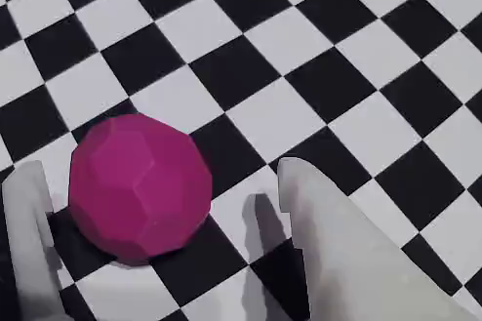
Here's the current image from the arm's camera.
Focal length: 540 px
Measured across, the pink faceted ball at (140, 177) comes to 3.2 cm.
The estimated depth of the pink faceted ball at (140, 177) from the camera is 10.5 cm.
